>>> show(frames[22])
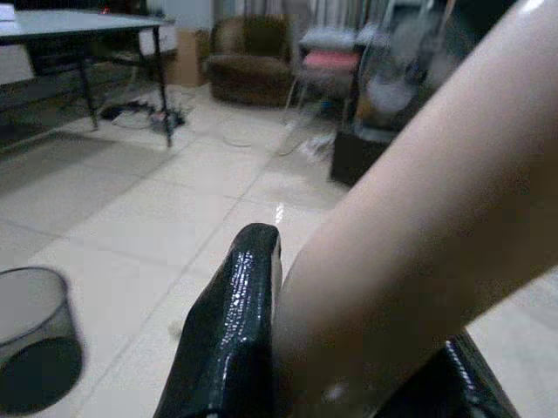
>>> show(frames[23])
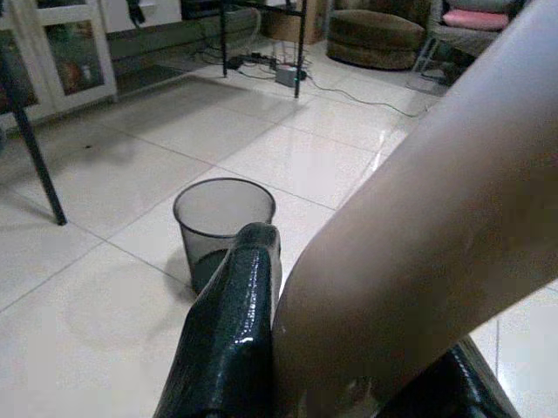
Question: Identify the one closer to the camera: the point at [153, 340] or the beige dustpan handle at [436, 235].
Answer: The beige dustpan handle at [436, 235].

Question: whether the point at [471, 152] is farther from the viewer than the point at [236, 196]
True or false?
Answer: False.

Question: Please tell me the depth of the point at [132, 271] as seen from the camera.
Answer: Around 931 millimeters.

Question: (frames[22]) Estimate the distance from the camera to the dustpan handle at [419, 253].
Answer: Around 68 millimeters.

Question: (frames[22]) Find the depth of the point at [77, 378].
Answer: Around 835 millimeters.

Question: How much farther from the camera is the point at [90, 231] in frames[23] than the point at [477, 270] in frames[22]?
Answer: 979 millimeters.

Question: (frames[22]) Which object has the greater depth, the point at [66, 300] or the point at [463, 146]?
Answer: The point at [66, 300].

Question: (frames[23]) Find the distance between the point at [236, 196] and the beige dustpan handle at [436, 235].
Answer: Around 830 millimeters.

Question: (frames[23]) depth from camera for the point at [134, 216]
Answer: Around 1110 millimeters.

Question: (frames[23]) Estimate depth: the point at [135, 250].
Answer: Around 993 millimeters.

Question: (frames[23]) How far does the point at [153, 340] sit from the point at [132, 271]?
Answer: Around 224 millimeters.

